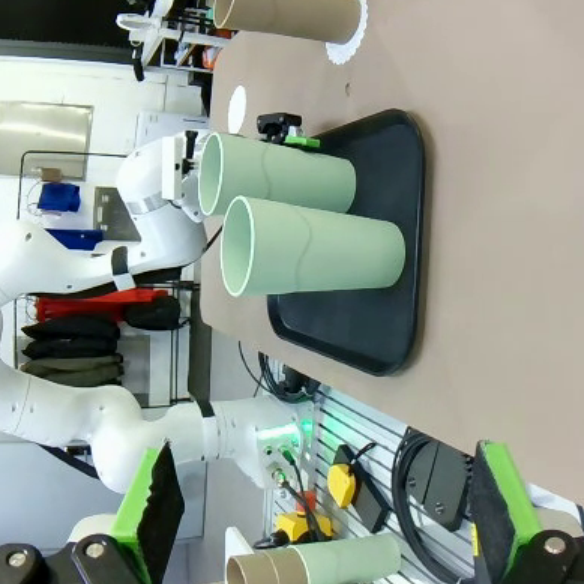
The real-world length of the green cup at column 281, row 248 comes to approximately 17cm.
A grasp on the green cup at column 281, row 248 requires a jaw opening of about 7cm.
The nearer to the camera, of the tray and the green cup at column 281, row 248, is the green cup.
